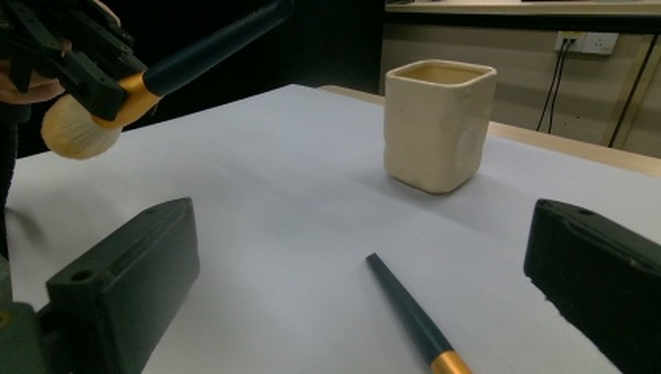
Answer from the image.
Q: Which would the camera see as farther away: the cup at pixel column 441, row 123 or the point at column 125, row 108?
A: Probably the cup at pixel column 441, row 123.
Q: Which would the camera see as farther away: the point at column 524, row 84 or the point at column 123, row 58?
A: Probably the point at column 524, row 84.
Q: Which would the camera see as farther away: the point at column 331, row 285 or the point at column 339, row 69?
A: Probably the point at column 339, row 69.
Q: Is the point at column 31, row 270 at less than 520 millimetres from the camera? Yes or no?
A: Yes
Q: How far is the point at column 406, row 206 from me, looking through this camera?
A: The camera is 319 millimetres from the point at column 406, row 206.
